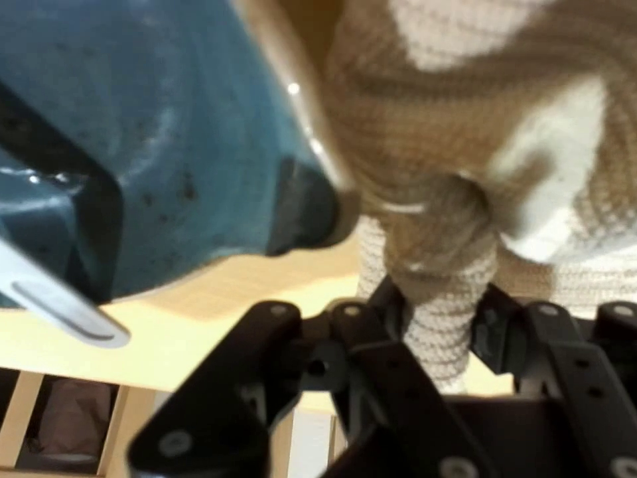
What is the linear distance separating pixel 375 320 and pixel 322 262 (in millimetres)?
103

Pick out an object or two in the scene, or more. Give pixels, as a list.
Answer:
- blue dish (202, 146)

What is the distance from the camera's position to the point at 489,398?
9.6cm

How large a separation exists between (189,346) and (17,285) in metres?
0.222

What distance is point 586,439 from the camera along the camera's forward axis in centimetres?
7.3

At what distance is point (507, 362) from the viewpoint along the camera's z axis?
4.03 inches

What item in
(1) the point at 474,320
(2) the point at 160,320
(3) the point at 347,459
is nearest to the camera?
(3) the point at 347,459

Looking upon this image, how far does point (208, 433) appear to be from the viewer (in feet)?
0.280

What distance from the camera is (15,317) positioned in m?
0.277

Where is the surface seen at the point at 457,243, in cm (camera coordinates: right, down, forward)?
(3.9, 0.1, 13.4)

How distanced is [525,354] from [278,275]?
0.486 ft

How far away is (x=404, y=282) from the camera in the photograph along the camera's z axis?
140mm

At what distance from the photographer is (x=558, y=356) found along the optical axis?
0.098m

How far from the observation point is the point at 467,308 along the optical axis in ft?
0.447

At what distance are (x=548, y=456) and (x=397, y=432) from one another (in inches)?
1.02

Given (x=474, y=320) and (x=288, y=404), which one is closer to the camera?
(x=288, y=404)

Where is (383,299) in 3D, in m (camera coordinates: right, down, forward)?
(0.019, 0.017, 0.137)

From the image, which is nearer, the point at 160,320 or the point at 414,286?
the point at 414,286
